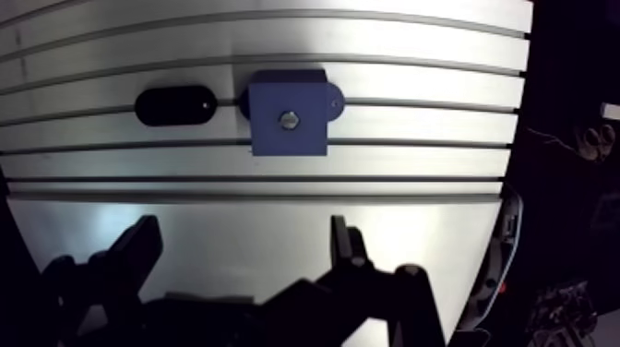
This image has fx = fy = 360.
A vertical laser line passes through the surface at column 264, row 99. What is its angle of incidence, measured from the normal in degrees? ~2 degrees.
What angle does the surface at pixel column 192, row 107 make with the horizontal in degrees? ~14 degrees.
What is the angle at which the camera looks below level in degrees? ~64 degrees.
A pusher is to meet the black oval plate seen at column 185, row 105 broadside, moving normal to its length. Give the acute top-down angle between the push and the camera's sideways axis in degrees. ~89 degrees.
